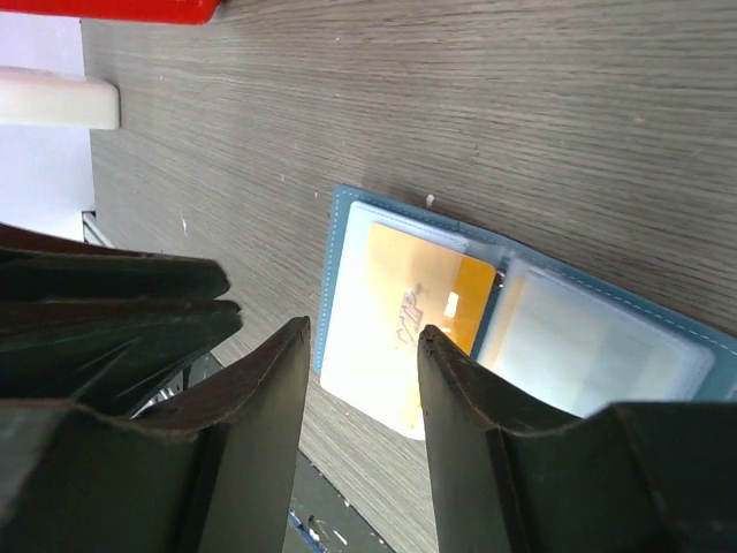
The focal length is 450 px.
lateral gap to the card holder near (x=638, y=350) = right by 8.1cm
range to the card holder near (x=638, y=350) = 13.0cm
